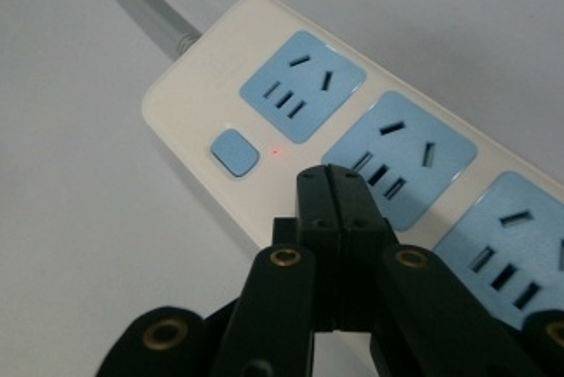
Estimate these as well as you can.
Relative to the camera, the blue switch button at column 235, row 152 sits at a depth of 13 cm.
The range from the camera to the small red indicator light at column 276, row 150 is 12 cm.
